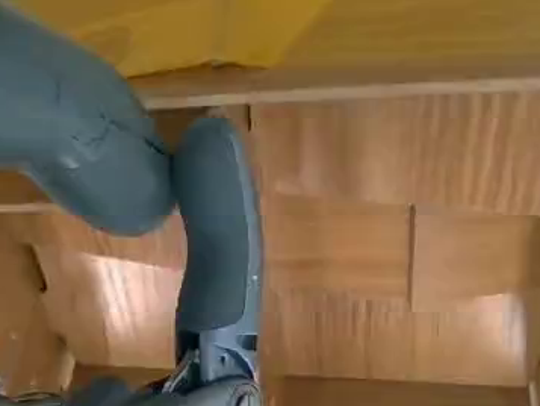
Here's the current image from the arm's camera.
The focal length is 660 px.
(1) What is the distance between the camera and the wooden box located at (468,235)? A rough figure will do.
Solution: Looks like 21 centimeters.
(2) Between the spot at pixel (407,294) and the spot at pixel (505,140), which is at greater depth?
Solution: The spot at pixel (407,294), it's more distant.
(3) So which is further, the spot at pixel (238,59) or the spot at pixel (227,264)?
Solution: Probably the spot at pixel (238,59).
